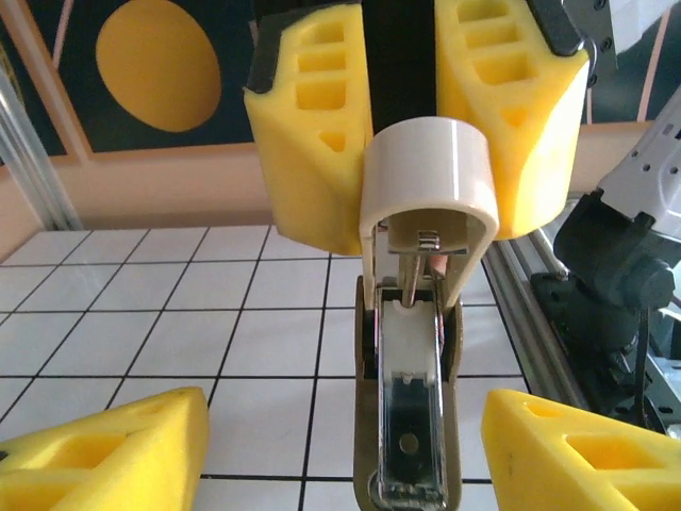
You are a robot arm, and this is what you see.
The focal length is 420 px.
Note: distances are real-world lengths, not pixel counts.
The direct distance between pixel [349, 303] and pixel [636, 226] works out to 0.29m.
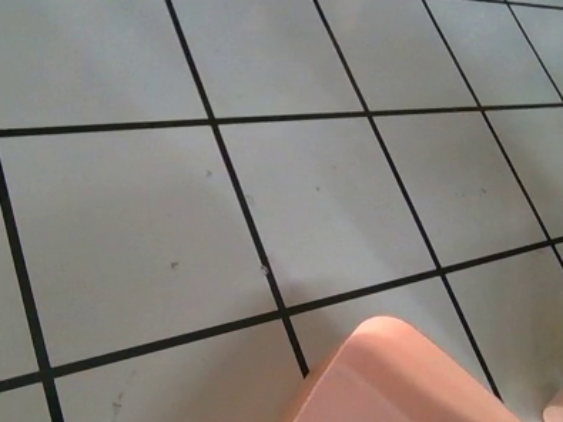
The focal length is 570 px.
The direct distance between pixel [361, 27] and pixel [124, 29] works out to 0.16m.
